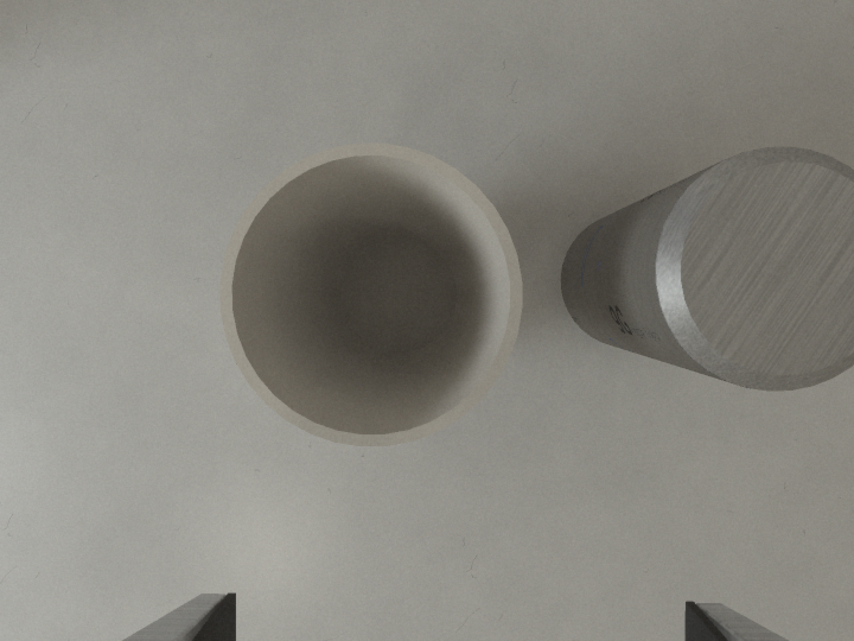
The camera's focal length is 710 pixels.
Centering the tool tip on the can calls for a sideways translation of 5.7 cm right.
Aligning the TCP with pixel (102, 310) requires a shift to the left.
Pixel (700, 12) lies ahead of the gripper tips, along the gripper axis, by 12.8 cm.
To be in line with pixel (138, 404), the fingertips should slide 12.8 cm left.
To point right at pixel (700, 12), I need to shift 9.9 cm right and 18.8 cm up.
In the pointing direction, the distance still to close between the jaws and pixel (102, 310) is 13.3 cm.
